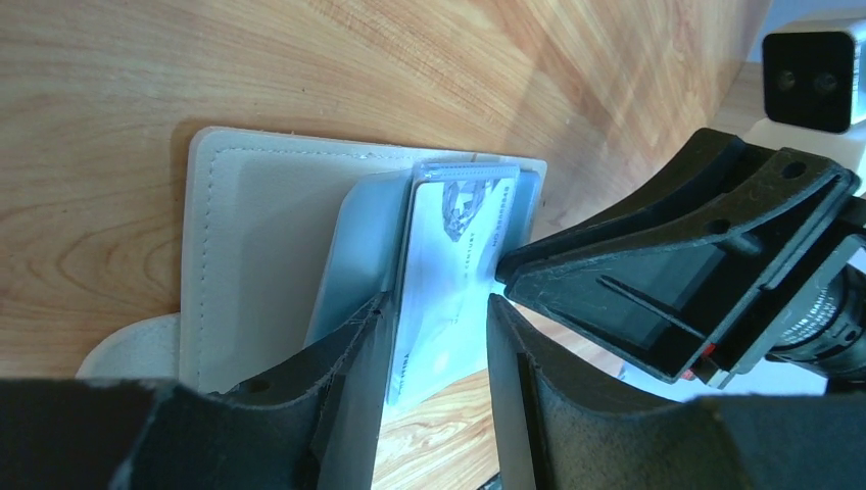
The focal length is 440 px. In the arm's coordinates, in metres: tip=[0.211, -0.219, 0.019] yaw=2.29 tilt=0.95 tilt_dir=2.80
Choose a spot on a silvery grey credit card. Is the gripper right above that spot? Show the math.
Silvery grey credit card: pixel (450, 264)
Where the gripper would land: (418, 292)
Offset right in the image ≈ 0.017 m
Offset up in the image ≈ 0.004 m
Image right, in the arm's axes = (cos(yaw), sin(yaw)) = (cos(2.29), sin(2.29)) = (-0.659, 0.752)
Image up, in the arm's axes = (-sin(yaw), cos(yaw)) = (-0.752, -0.659)
Move = offset right × image right + offset up × image up = 0.017 × (-0.659, 0.752) + 0.004 × (-0.752, -0.659) = (-0.014, 0.010) m
Goal = tip + move = (0.211, -0.219) + (-0.014, 0.010) = (0.197, -0.209) m
Length of the move = √((-0.014)² + 0.010²) = 0.017 m
Lined up (within 0.02 m)? 0.017 < 0.02, so yes
